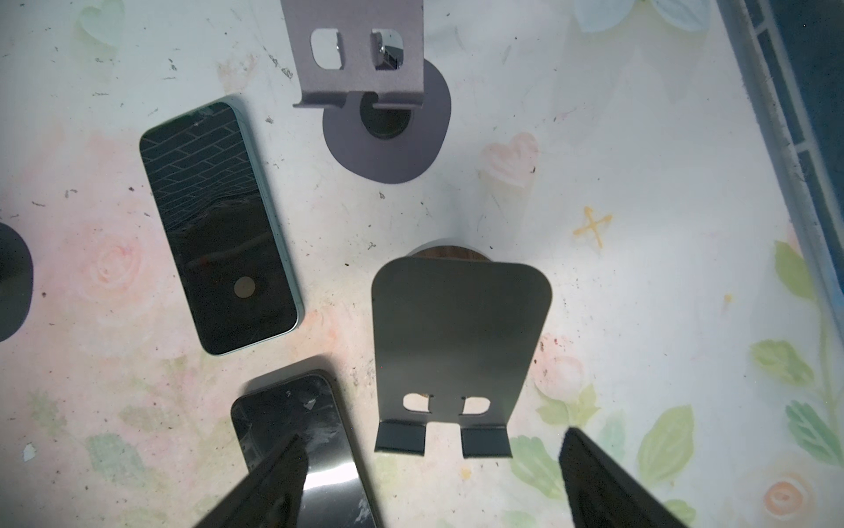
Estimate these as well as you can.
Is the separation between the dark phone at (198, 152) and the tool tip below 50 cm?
yes
